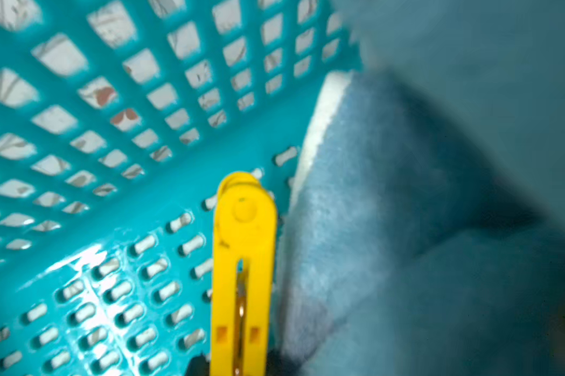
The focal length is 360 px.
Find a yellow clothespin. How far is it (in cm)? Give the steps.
Position in the image: (244, 215)
Edges: (212, 296), (270, 300)
Apparent span = sqrt((270 - 212)^2 + (300 - 296)^2) = 58 px
Physical span: about 1.3 cm
Distance from the camera = focal length * physical span / apparent span = 360 * 1.3 / 58 = 8.1 cm
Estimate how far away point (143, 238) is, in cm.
13.2
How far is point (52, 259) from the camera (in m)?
0.131
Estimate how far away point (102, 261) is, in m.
0.132
